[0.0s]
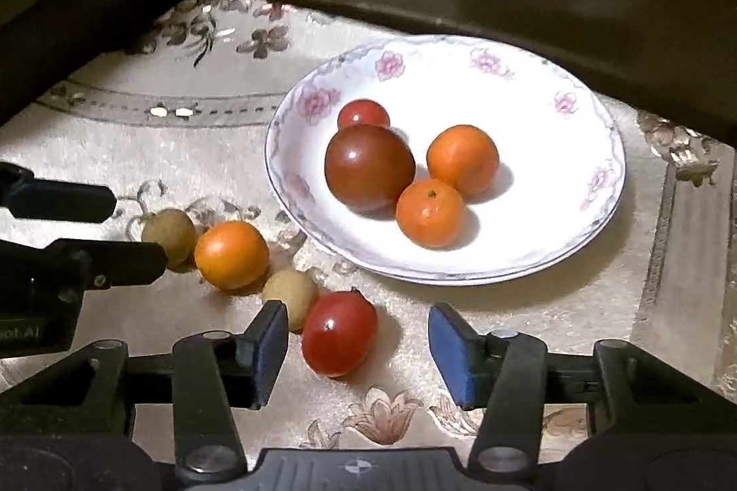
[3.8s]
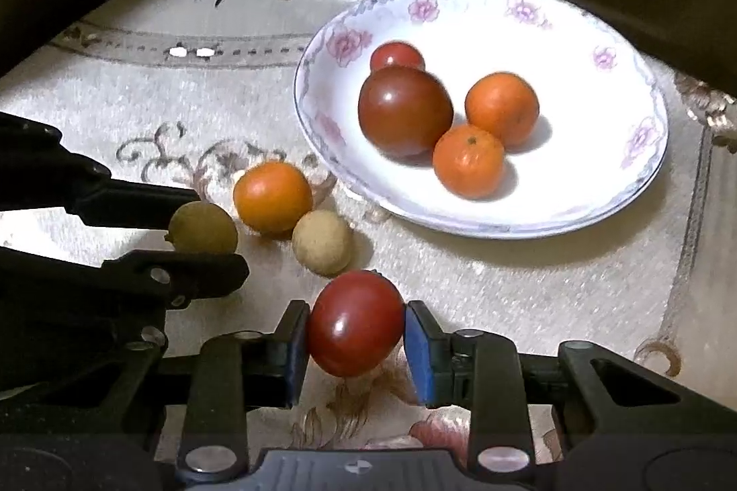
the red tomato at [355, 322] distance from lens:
12.9 cm
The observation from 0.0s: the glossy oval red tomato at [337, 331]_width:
2.9 cm
